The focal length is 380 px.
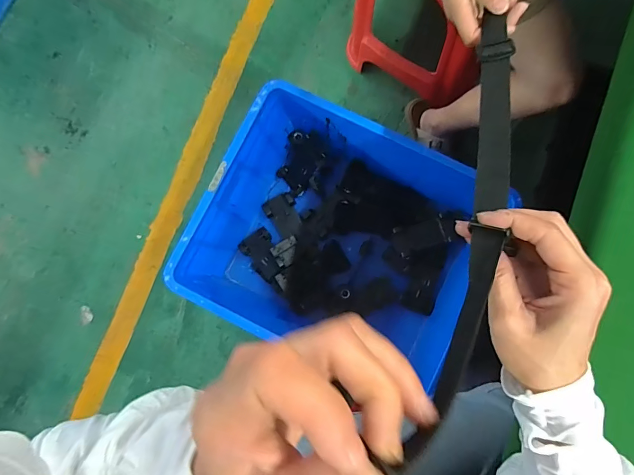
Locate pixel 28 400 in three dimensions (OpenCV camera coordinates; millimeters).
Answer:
(-806, 460, 1163)

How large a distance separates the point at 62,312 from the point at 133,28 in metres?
0.881

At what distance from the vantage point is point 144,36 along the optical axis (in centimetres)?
123.6

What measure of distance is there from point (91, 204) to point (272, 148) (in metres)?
0.575

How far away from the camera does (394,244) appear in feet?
3.310

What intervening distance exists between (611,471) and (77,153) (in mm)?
1390

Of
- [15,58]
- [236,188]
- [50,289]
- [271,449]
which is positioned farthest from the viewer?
[15,58]

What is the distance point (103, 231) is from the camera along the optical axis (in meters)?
1.155

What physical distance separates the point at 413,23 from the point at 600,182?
99.2cm

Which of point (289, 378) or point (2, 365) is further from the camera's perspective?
point (2, 365)

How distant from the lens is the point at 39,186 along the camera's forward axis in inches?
47.48

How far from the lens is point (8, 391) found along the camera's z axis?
3.861 ft

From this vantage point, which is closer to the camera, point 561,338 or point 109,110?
point 561,338

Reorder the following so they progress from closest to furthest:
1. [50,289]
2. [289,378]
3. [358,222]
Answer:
1. [289,378]
2. [358,222]
3. [50,289]

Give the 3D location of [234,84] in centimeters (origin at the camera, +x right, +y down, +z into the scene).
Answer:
(-24.4, -46.1, 117.5)

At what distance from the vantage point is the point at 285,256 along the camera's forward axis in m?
1.002

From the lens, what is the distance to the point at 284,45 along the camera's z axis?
1.191m

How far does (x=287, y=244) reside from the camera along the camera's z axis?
1.015m

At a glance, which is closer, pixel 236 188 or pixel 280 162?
pixel 236 188

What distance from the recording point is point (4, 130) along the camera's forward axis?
1248mm

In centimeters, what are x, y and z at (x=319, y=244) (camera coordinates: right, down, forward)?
(1.2, 1.8, 102.8)

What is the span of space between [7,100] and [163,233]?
2.216ft

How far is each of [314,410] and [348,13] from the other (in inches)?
52.53
